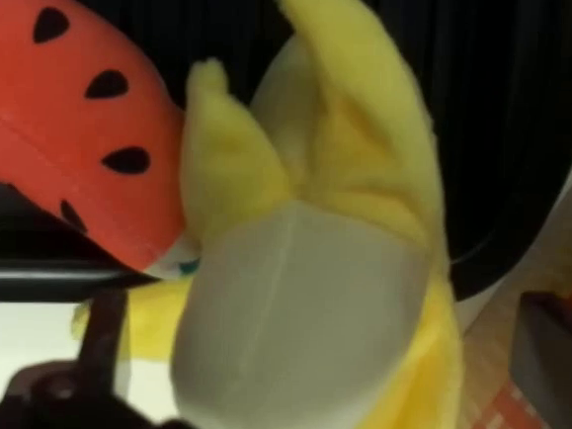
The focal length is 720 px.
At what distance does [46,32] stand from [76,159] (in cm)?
3.3

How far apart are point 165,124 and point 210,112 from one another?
0.084 feet

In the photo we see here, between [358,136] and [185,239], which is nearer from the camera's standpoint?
[358,136]

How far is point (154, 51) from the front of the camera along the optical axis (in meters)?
0.219

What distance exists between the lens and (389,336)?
14.9cm

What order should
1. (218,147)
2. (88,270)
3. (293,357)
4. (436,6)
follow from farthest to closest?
1. (436,6)
2. (88,270)
3. (218,147)
4. (293,357)

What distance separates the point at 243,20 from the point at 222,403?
0.126 m

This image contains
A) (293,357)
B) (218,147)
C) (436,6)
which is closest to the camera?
(293,357)

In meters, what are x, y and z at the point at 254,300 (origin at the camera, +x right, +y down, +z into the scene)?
(-0.007, 0.017, 0.145)

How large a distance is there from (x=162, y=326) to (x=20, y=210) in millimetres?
66

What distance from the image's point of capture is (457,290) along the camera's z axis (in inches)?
8.69

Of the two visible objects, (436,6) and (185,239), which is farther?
(436,6)

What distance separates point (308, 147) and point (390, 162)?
18 millimetres

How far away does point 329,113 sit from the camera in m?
0.158

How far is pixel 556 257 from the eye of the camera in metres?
0.213

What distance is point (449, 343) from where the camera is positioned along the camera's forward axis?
0.172 metres

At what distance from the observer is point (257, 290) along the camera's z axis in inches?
5.78

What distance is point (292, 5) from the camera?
0.528ft

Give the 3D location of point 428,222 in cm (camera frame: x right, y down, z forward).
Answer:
(3.0, 0.2, 16.0)

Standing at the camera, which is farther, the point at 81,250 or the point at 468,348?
the point at 468,348

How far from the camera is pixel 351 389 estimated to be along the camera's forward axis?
0.144 meters

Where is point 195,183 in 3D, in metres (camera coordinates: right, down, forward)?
(-0.021, -0.007, 0.164)

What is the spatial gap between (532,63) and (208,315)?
12.4 cm
